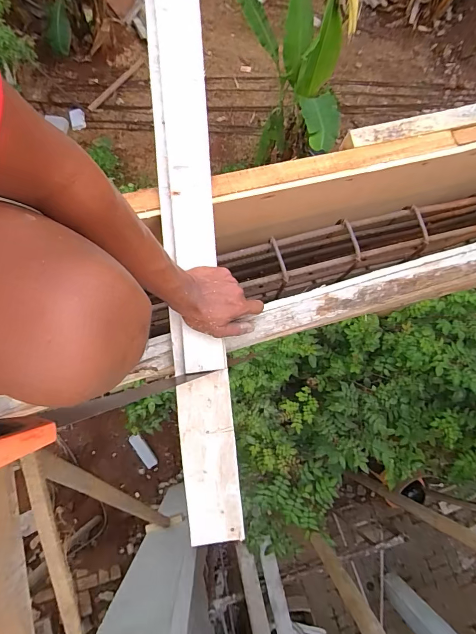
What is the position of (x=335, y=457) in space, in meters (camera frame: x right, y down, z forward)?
(0.442, 0.636, 1.652)

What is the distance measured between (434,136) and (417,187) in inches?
4.84

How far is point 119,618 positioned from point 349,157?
5.891 feet

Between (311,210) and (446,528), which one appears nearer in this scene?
(311,210)

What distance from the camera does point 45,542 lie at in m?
0.918

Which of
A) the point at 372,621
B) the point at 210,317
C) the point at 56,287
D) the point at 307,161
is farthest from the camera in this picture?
the point at 372,621

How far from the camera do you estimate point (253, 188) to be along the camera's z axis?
583 mm

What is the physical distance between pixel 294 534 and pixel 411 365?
112.1cm

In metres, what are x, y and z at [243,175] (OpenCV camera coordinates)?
(0.009, -0.244, 0.585)

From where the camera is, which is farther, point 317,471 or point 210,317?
point 317,471

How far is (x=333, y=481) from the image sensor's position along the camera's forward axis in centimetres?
186.5

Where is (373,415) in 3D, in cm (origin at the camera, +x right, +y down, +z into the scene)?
(57.8, 41.7, 155.0)

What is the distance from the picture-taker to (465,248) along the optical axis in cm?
63.6

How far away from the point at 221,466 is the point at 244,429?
992 millimetres

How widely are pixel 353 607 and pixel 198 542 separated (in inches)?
38.45

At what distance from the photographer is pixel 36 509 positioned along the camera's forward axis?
929 mm

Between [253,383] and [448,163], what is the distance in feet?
3.749

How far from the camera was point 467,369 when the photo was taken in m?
1.536

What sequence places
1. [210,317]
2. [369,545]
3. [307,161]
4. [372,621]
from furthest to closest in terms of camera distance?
[369,545] > [372,621] > [307,161] > [210,317]

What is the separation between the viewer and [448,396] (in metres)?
1.714

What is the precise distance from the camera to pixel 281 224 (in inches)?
28.98

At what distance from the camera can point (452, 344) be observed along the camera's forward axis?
1557mm

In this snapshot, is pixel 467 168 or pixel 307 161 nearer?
pixel 307 161
